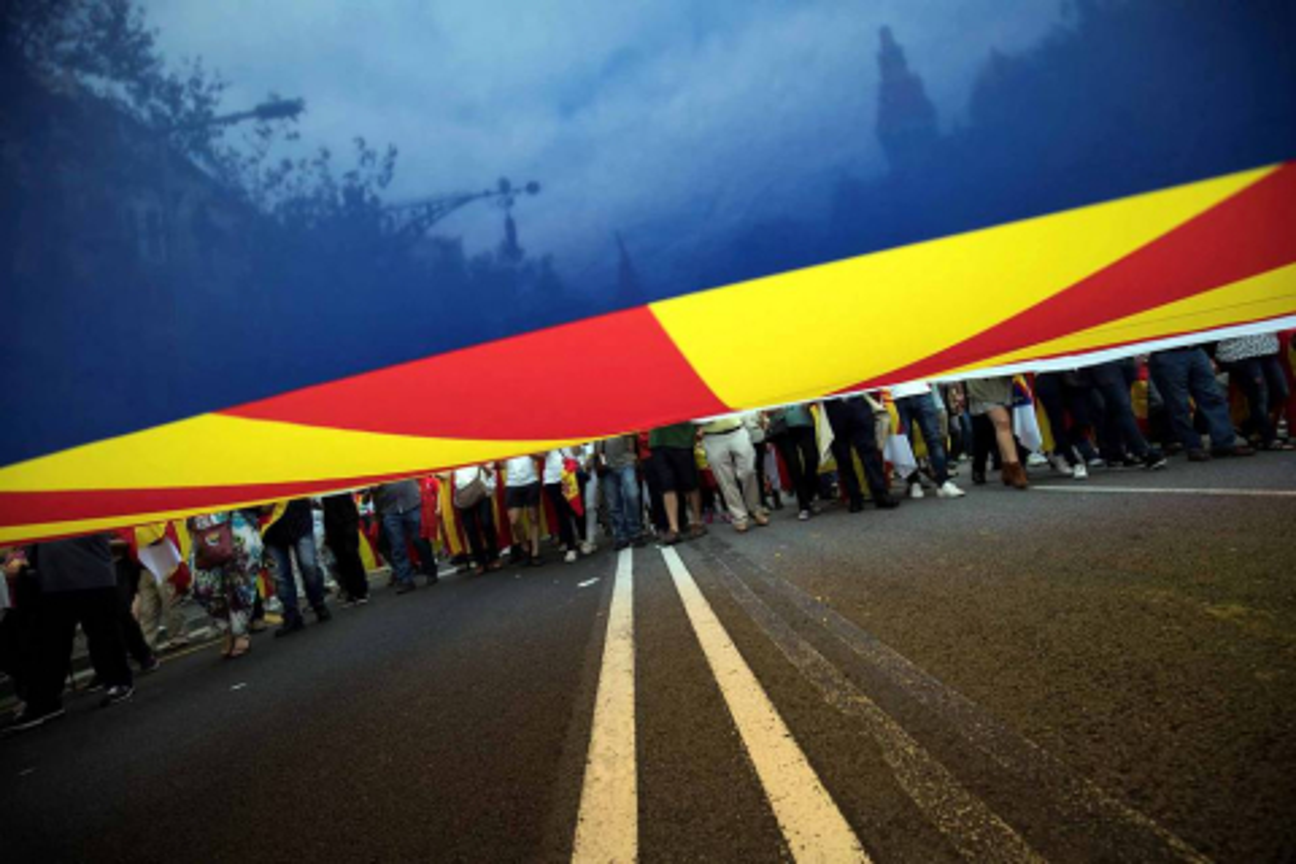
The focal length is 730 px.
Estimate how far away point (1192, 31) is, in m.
1.389
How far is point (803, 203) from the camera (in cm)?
142.6
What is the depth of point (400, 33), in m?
1.421
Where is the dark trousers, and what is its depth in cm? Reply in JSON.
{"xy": [63, 638], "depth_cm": 473.0}
